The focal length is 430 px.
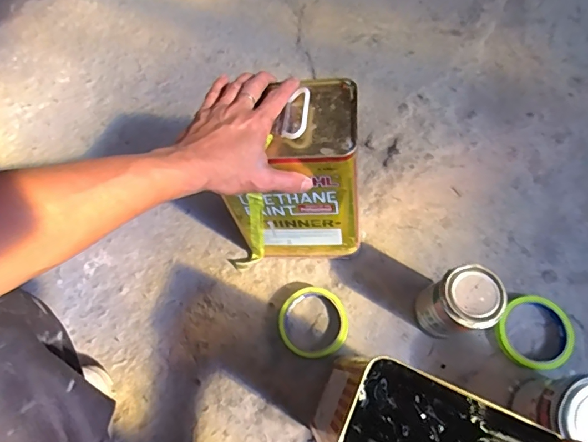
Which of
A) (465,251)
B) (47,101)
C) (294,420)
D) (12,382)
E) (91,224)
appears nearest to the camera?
(12,382)

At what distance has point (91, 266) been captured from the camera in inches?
27.45

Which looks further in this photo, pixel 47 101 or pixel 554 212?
pixel 47 101

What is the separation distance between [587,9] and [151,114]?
87.9cm

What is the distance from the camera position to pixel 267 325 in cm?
61.8

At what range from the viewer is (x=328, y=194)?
0.492m

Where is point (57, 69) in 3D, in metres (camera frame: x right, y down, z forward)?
(-0.520, -0.333, 0.948)

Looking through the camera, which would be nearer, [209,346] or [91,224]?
[91,224]

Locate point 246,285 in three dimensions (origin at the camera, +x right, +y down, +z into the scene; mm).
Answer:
(-71, 97, 646)

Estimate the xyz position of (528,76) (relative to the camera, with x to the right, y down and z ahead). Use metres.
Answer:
(0.425, -0.261, 0.781)

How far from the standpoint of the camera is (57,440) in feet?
1.029

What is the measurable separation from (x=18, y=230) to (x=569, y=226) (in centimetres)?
71.1

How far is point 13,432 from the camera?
26.9 centimetres

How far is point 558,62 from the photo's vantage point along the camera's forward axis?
787 mm

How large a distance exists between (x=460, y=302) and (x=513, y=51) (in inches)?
21.95

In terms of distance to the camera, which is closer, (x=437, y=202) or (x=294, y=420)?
(x=294, y=420)

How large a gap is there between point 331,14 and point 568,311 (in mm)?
719

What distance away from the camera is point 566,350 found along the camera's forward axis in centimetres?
57.3

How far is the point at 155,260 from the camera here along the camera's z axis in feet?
2.265

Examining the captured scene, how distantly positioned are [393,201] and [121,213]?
45.3 cm

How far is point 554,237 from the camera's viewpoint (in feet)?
2.144

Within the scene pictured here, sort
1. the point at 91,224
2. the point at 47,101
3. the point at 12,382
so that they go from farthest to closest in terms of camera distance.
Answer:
the point at 47,101 > the point at 91,224 > the point at 12,382

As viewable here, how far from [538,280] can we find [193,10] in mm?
886
